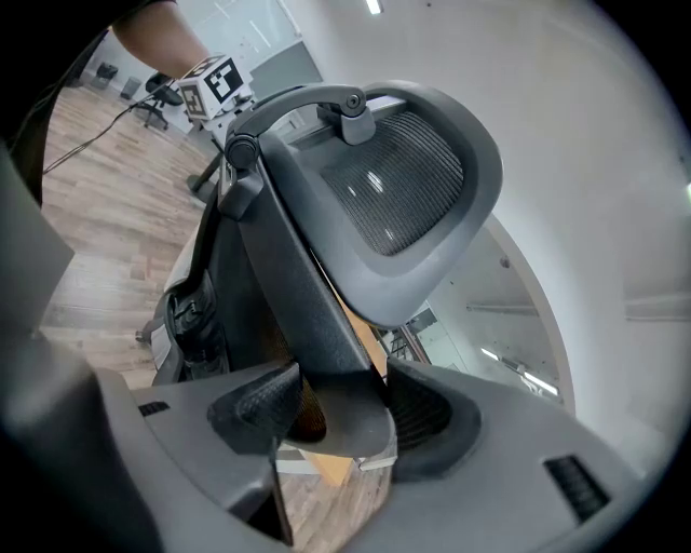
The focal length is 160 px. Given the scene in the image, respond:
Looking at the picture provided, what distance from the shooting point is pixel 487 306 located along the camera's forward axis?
4445 millimetres
